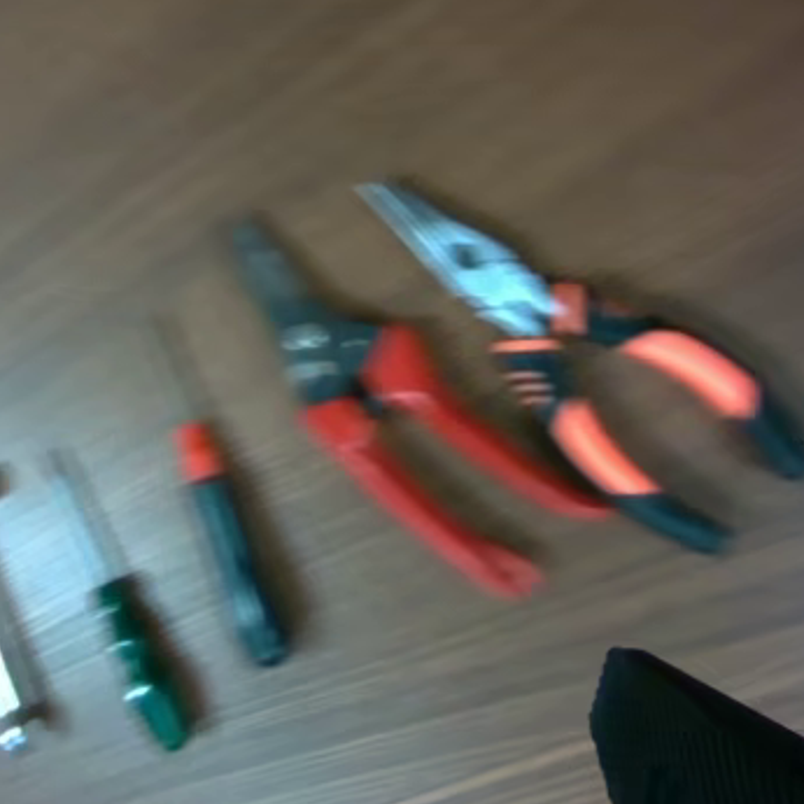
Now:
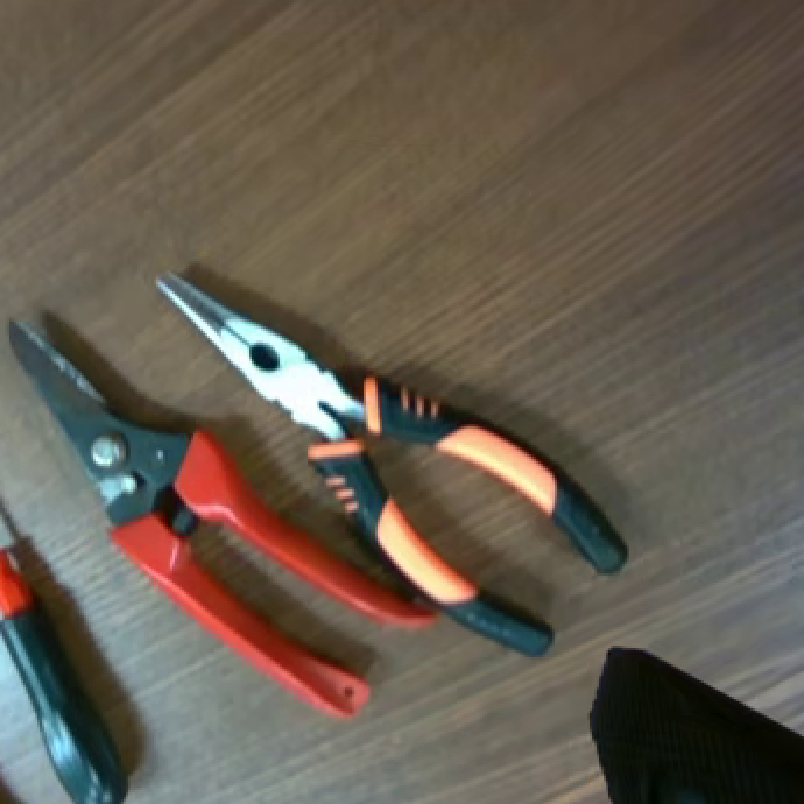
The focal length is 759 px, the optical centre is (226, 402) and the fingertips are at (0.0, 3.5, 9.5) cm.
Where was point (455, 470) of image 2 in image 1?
[647, 375]
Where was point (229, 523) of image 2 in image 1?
[415, 408]
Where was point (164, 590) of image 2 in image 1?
[344, 470]
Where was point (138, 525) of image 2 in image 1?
[326, 408]
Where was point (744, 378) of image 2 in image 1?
out of view
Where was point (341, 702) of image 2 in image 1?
[509, 582]
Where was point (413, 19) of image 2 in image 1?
out of view
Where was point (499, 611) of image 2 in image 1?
[678, 509]
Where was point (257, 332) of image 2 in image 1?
[459, 234]
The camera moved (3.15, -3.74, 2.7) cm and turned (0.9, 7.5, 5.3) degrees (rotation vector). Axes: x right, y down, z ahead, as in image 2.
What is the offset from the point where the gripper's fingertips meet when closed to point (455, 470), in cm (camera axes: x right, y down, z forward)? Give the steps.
Same point in image 1: (647, 375)
Lens distortion: small
With the camera's turn undone = (647, 375) rotated by (-0.9, -7.5, -5.3) degrees = (522, 356)
Shift in y = 356 - 470 = -114 px
Pixels from centre = 356 - 402 = -46 px
Depth = (focal length * move down - pixels from centre * move ahead) / shift = (759 * (-3.74) - (-46) * 2.7) / (-114) = (-2838.66 - (-124.2)) / (-114) = -2714.46 / (-114) = 23.8 cm
Right of the camera = (x - centre x) * depth / focal length = (455 - 226) * 23.8 / 759 = 7.2 cm
Down from the camera = (y - centre y) * depth / focal length = (470 - 402) * 23.8 / 759 = 2.1 cm
From the fingertips = (right, down, depth) - fingertips = (7.2, 2.1, 23.8) - (0.0, 3.5, 9.5) = (7.2, -1.4, 14.3) cm
Between the fingers? no
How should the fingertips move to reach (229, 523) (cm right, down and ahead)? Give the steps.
Same point in image 1: (415, 408)
Lens distortion: small
With the camera's turn undone = (415, 408) rotated by (-0.9, -7.5, -5.3) degrees = (313, 407)
Shift in y = 407 - 523 = -116 px
Pixels from centre = 407 - 402 = 5 px
Depth = (focal length * move down - pixels from centre * move ahead) / shift = (759 * (-3.74) - 5 * 2.7) / (-116) = (-2838.66 - 13.5) / (-116) = -2852.16 / (-116) = 24.6 cm
Right of the camera = (x - centre x) * depth / focal length = (229 - 226) * 24.6 / 759 = 0.1 cm
Down from the camera = (y - centre y) * depth / focal length = (523 - 402) * 24.6 / 759 = 3.9 cm
From the fingertips = (right, down, depth) - fingertips = (0.1, 3.9, 24.6) - (0.0, 3.5, 9.5) = (0.1, 0.4, 15.1) cm
Between the fingers? no
